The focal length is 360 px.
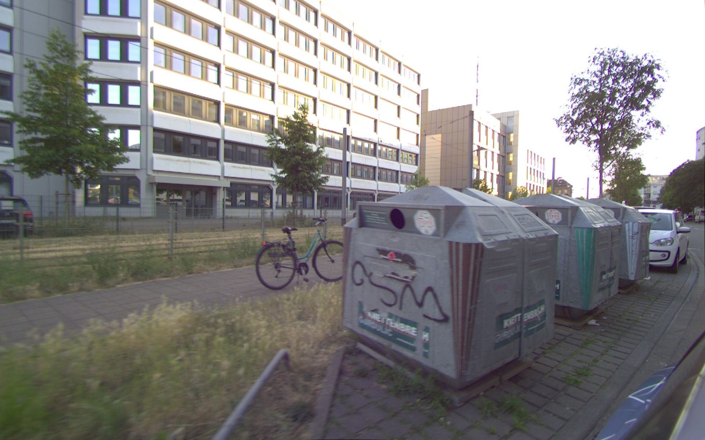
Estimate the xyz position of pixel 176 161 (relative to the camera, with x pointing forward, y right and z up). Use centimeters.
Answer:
(2888, -1355, 415)

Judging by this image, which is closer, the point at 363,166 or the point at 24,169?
the point at 24,169

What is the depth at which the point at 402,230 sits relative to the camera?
3086mm

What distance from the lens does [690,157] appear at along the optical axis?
5926 cm

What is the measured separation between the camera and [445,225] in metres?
2.71

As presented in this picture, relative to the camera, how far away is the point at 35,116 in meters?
15.7

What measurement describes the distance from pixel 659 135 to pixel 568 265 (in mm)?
10836

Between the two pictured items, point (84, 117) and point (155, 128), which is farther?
point (155, 128)

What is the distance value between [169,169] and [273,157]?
8.73 meters

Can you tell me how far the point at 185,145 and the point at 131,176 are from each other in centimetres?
467

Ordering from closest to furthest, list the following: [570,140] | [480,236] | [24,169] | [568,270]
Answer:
[480,236] → [568,270] → [570,140] → [24,169]

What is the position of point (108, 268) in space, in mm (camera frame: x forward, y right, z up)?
(6348, -4160, -882)

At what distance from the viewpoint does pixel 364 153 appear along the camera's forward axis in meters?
48.2

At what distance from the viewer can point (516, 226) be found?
117 inches

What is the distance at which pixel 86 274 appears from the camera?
263 inches

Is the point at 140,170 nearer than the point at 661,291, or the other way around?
the point at 661,291

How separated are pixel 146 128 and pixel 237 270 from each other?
24948mm

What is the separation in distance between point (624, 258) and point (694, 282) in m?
3.70

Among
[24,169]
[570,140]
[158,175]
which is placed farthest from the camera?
[158,175]

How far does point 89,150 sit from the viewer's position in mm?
15229

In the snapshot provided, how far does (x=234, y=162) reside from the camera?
33173mm

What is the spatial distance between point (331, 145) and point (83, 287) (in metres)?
39.1

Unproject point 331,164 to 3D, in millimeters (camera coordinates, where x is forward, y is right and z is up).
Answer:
(43521, -1962, 5866)
